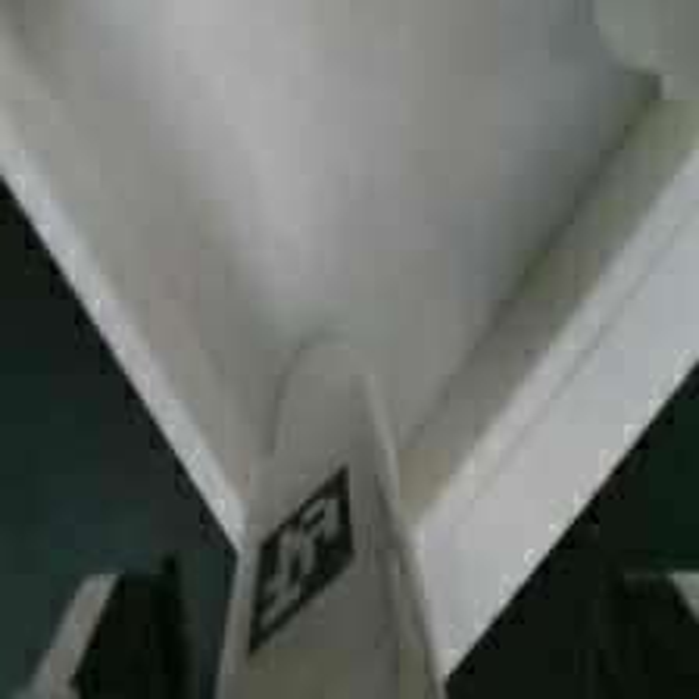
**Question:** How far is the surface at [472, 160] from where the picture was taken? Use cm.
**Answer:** Somewhere near 14.3 centimeters.

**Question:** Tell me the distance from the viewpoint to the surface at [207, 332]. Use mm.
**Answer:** Around 146 millimeters.

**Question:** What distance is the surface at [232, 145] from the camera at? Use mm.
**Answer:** It's about 137 millimeters away.

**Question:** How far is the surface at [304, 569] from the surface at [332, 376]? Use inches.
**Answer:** Just about 1.9 inches.

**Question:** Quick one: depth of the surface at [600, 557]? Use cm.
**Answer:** That's 17.2 centimeters.

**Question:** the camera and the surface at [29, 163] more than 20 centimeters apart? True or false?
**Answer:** False.

